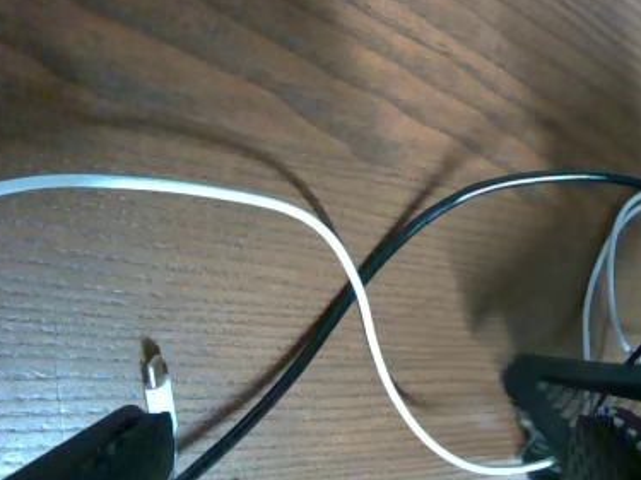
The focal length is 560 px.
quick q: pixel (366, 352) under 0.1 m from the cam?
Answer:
no
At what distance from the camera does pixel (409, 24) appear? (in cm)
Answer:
about 20.0 cm
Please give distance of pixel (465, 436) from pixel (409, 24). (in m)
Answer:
about 0.176 m
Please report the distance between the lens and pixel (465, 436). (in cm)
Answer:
about 24.4 cm
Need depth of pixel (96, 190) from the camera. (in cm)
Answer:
about 15.7 cm
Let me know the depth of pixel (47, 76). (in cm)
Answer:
about 14.7 cm
